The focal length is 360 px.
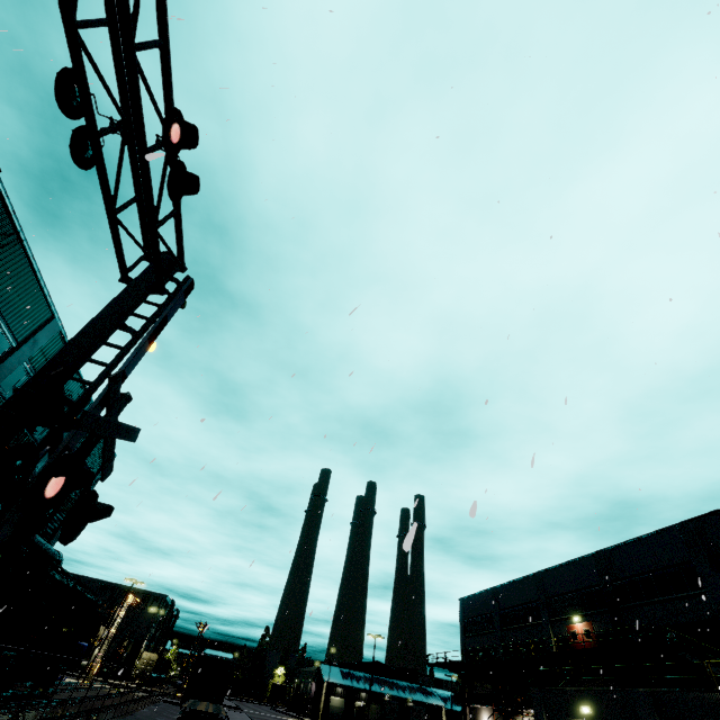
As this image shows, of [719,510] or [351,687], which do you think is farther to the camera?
[351,687]

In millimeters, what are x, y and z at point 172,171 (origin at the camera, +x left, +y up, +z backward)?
(3193, 3212, -6137)

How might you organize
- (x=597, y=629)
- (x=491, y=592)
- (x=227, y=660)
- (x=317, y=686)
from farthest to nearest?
(x=317, y=686) > (x=491, y=592) > (x=597, y=629) > (x=227, y=660)

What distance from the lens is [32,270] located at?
17.4 meters

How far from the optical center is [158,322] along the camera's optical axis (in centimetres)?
618

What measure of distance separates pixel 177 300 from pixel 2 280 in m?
16.1

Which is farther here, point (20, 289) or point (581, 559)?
point (581, 559)

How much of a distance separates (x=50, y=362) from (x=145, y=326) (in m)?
1.97

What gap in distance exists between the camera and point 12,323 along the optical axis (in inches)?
683

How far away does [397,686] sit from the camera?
71.6 m

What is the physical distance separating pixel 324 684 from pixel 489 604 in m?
44.4

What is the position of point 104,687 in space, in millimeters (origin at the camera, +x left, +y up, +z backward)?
(25683, -32908, -36125)

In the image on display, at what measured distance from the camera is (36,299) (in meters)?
18.3

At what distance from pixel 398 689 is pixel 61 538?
9140cm

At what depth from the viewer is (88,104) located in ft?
17.9

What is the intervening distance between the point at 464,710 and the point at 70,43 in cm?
5888

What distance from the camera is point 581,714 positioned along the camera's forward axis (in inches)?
792

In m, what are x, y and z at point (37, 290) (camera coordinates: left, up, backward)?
(16.27, 3.49, -18.17)

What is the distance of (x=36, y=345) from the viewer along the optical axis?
1894 centimetres

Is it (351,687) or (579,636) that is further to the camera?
(351,687)

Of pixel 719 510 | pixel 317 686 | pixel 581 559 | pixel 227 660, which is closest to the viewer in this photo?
pixel 719 510

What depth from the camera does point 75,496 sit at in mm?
27766

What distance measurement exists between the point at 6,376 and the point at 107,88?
61.1 feet
